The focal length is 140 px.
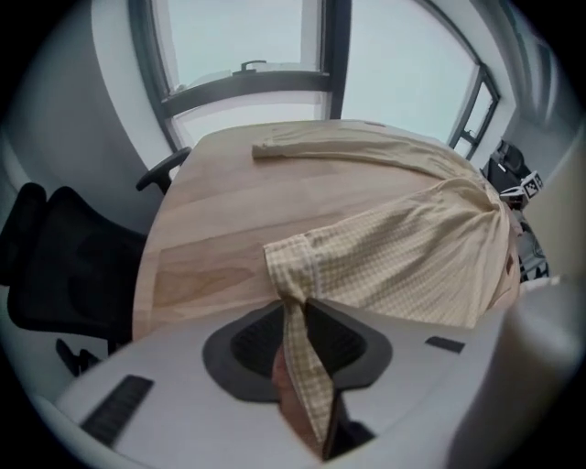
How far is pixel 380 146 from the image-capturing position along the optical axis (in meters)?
0.30

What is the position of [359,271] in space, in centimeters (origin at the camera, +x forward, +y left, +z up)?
(12.5, -6.4, -3.7)

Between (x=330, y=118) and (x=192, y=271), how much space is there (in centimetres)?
92.1

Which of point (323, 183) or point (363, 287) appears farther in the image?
point (323, 183)

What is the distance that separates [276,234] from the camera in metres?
0.15

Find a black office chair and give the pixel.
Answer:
[64,267]

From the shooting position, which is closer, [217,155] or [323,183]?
[323,183]

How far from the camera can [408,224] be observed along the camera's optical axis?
0.14 meters

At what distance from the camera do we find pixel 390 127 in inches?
18.40

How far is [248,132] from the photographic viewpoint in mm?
358

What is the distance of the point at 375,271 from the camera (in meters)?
0.12

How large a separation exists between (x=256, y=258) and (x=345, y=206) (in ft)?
0.42

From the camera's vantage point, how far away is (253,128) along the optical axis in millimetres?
378

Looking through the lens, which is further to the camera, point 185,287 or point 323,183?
point 323,183

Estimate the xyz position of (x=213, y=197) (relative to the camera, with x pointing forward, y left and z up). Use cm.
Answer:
(18.9, 12.2, 5.5)

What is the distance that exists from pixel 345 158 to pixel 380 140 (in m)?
0.22

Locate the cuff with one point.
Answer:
(298, 261)

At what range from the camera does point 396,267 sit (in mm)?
123

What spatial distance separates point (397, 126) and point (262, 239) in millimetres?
1400
